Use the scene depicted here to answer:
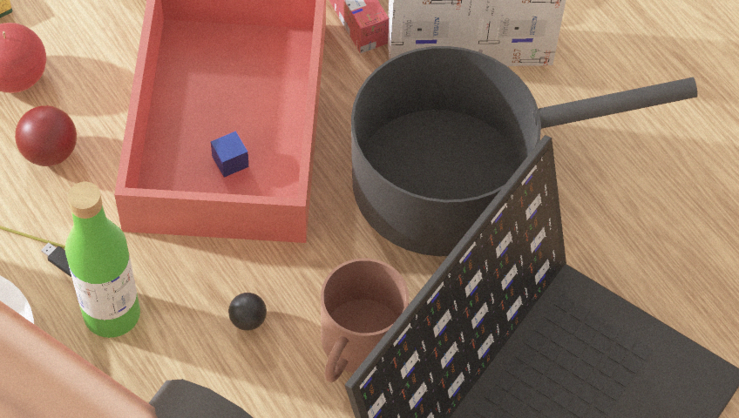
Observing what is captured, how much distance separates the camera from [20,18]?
1896 mm

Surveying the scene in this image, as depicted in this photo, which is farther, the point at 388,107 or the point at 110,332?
the point at 388,107

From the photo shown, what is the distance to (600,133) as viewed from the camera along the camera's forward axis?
183.0cm

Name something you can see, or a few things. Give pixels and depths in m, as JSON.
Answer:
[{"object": "mug", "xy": [358, 309], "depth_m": 1.699}, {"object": "cube", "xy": [229, 154], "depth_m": 1.762}]

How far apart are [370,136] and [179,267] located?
26.5 centimetres

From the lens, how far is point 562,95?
73.10 inches

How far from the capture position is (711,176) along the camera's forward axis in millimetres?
1803

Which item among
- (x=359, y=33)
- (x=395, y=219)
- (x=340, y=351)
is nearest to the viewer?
(x=340, y=351)

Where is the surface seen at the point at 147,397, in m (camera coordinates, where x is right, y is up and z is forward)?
(-0.226, -0.192, 1.644)

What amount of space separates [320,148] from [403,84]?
0.120 meters

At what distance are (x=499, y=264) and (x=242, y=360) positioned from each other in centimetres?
29.2

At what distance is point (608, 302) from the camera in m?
1.701

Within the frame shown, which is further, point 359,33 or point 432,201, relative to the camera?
point 359,33

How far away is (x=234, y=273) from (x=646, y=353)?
44.1 cm

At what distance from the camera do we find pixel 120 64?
186.5 centimetres

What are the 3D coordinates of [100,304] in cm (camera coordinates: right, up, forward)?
(-26.9, -9.6, 161.6)

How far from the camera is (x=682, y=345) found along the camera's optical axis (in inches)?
66.02

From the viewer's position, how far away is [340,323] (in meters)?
1.689
